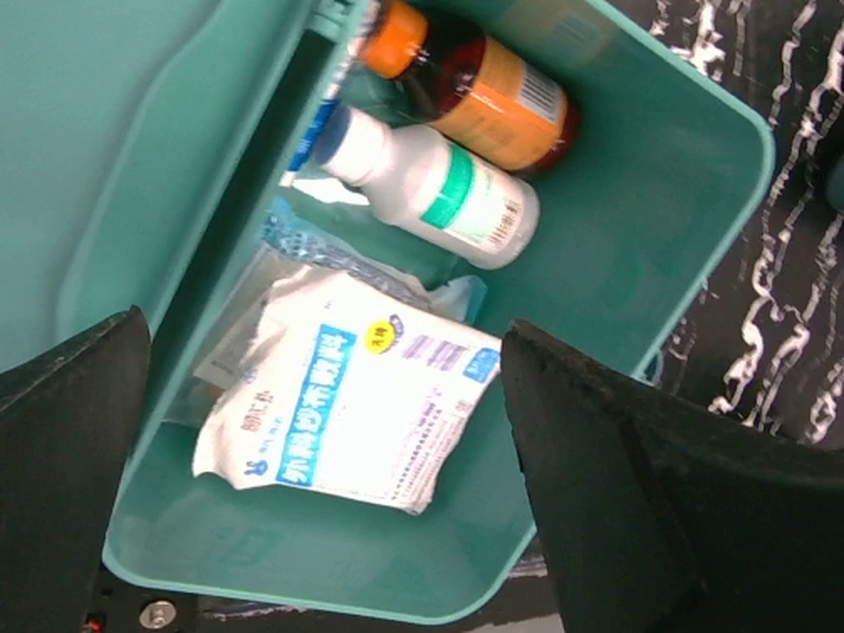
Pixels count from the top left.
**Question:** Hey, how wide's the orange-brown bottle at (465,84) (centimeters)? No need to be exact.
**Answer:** 4 centimeters

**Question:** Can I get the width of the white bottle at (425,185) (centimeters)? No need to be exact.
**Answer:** 4 centimeters

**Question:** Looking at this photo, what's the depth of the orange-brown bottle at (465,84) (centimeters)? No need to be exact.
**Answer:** 25 centimeters

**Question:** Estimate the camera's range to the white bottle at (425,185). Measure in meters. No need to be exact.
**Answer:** 0.26 meters

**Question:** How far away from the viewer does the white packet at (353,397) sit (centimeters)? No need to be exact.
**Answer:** 26 centimeters

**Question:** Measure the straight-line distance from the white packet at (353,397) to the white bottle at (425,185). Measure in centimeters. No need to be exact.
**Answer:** 9 centimeters

